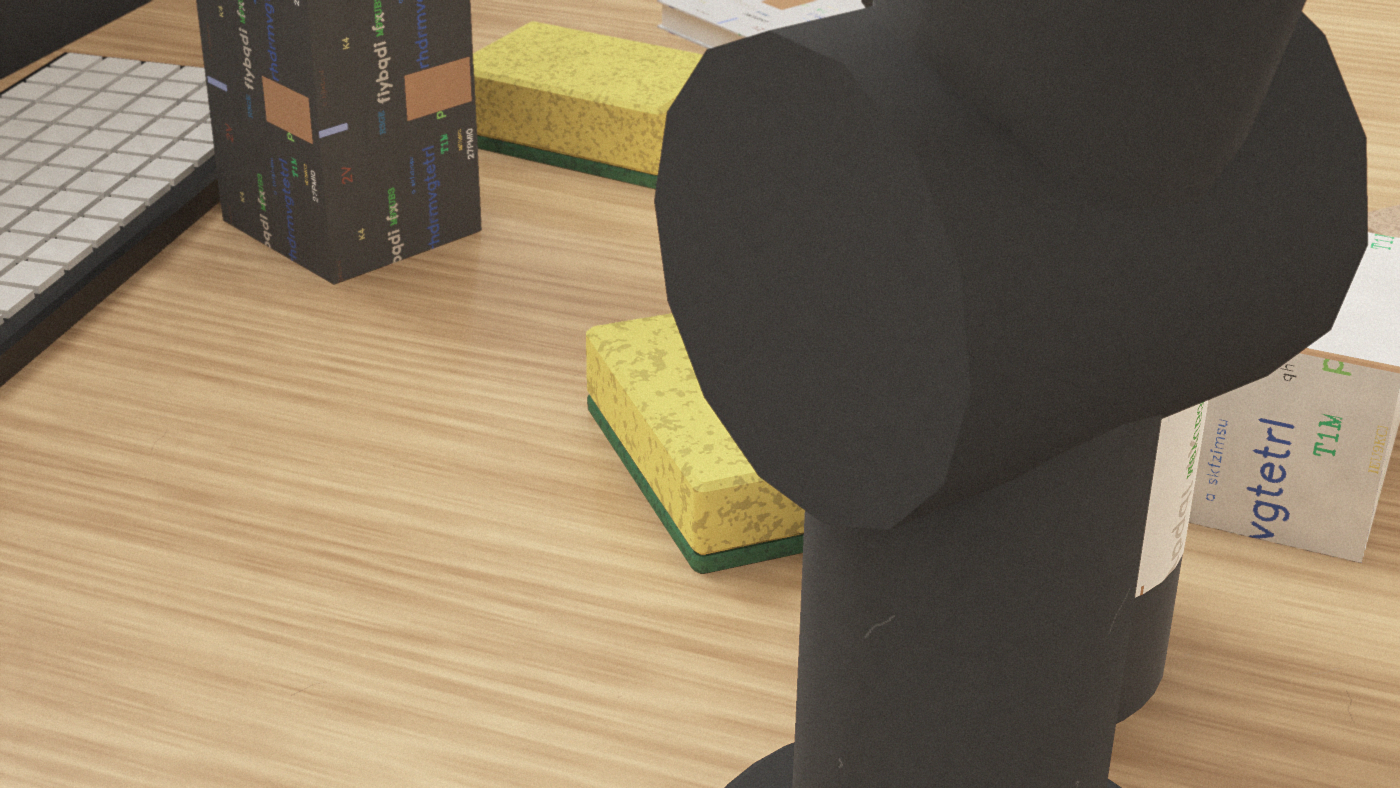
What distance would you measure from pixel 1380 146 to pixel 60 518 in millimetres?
563

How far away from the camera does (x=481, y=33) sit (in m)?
0.948

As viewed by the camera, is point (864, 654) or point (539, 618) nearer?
point (864, 654)

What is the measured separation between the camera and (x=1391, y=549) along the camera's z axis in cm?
57.3

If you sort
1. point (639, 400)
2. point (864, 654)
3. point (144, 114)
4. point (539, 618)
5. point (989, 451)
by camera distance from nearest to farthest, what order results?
1. point (989, 451)
2. point (864, 654)
3. point (539, 618)
4. point (639, 400)
5. point (144, 114)

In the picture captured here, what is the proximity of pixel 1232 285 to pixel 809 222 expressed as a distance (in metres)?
0.068

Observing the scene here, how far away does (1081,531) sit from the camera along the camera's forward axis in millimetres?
331

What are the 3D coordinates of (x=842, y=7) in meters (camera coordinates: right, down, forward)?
(0.069, -0.186, 0.944)

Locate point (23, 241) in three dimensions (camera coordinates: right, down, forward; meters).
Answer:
(-0.243, -0.055, 0.703)

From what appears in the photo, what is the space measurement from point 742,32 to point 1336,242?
613 mm

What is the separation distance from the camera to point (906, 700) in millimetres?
350

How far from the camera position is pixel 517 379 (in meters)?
0.655

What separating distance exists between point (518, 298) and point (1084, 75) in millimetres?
446

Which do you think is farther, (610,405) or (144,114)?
(144,114)

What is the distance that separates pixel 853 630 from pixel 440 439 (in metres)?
0.292

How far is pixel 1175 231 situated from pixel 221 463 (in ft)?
1.252

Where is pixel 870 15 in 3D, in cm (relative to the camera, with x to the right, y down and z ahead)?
(2.6, -5.9, 30.4)

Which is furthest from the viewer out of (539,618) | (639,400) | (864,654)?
(639,400)

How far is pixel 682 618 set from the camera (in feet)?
1.772

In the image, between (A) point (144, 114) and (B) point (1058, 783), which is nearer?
(B) point (1058, 783)

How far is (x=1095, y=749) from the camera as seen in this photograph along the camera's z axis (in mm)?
365

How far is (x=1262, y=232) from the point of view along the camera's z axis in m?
0.310

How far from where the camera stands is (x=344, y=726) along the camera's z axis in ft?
1.637
